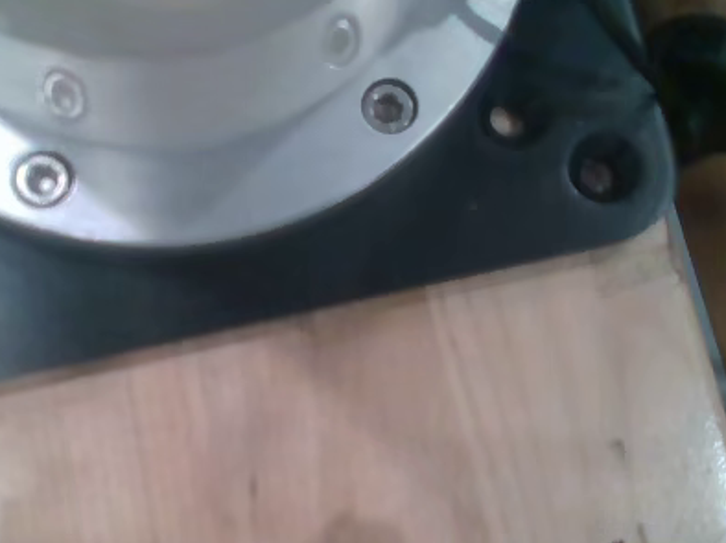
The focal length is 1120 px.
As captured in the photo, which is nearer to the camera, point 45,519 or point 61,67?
point 61,67

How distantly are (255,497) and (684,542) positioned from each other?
6.9 centimetres

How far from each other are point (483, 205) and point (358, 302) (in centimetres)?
2.6

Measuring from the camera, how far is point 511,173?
18.6 centimetres

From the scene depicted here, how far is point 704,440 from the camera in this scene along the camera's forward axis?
0.187 meters

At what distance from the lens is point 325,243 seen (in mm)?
181

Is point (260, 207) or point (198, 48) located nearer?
point (198, 48)

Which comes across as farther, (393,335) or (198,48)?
(393,335)

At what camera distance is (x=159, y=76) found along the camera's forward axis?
0.149m

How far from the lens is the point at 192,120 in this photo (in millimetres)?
162

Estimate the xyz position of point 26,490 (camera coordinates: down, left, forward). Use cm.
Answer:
(3.4, 5.3, 17.5)

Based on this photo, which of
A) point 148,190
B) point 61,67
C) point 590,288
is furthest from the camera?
point 590,288

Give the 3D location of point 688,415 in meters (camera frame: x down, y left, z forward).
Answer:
(0.023, -0.053, 0.187)

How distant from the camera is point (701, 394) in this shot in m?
0.188

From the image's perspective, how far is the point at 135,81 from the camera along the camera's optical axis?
0.150 m

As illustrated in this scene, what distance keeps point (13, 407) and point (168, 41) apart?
0.072 meters

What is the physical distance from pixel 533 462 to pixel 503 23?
70 mm

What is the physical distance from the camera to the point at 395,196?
0.601 ft

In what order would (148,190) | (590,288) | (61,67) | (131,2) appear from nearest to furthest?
1. (131,2)
2. (61,67)
3. (148,190)
4. (590,288)

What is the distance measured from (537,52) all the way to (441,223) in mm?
33

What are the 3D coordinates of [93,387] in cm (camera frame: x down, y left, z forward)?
(1.9, 4.3, 17.8)

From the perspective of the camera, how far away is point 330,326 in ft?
0.602
